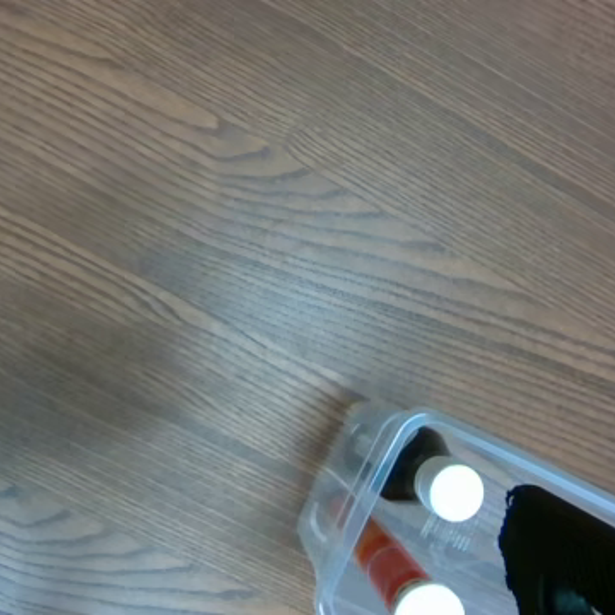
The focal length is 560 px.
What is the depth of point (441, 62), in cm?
40.1
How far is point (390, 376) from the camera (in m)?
0.400
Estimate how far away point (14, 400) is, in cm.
36.5
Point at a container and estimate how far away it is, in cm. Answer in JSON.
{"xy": [451, 547], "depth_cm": 40.9}
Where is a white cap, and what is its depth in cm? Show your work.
Pixel: (448, 480)
Opposite edges: (436, 514), (461, 464)
Size in the image = √((461 - 436)² + (514 - 464)²) = 56 px
Actual size ≈ 2.9 cm
Distance from the camera = focal length · actual size / size in the image = 560 · 2.9 / 56 = 29.0 cm
